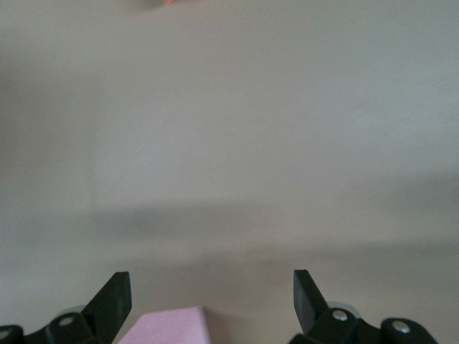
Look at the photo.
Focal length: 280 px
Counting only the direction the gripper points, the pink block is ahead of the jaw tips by 7.9 cm.
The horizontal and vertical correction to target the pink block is 3.9 cm left and 9.1 cm down.
